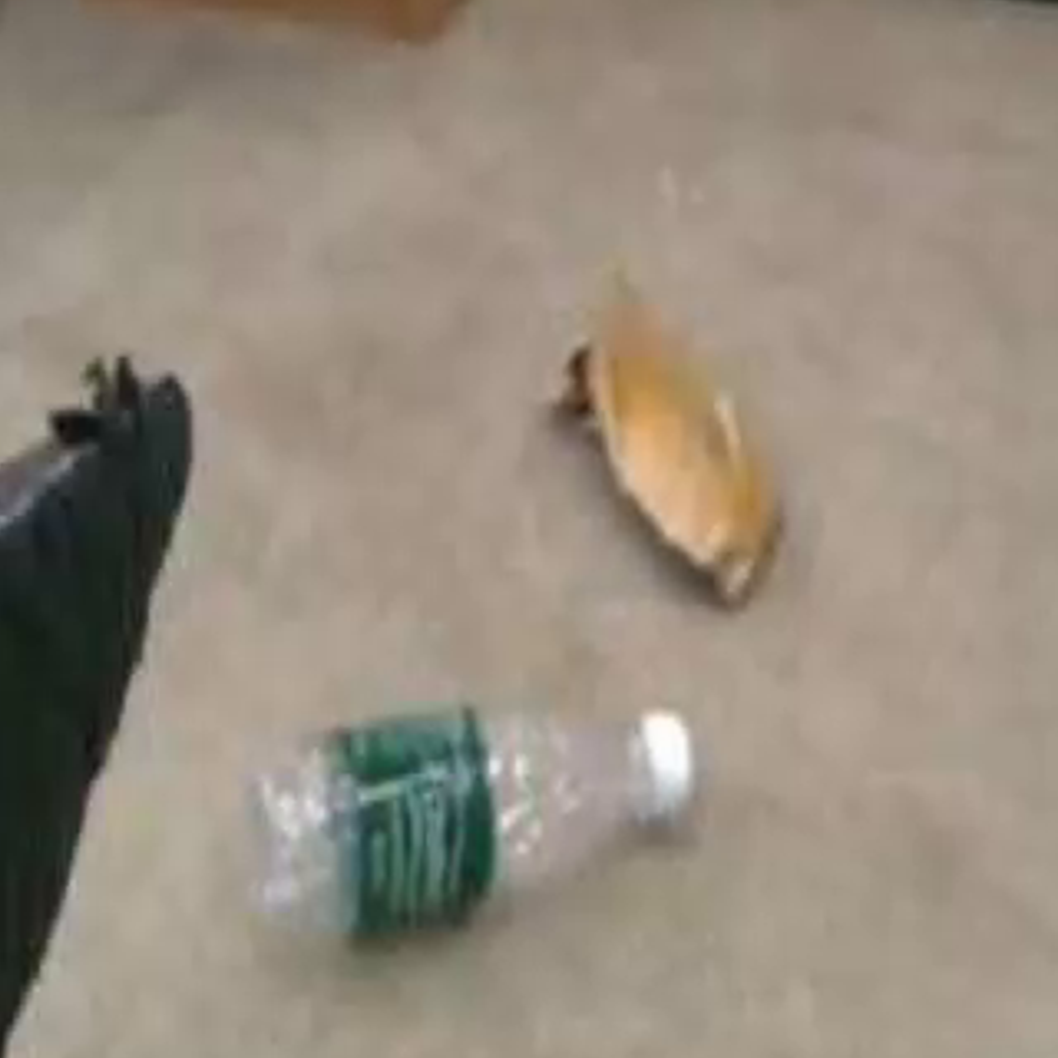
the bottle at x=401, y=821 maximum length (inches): 7.0
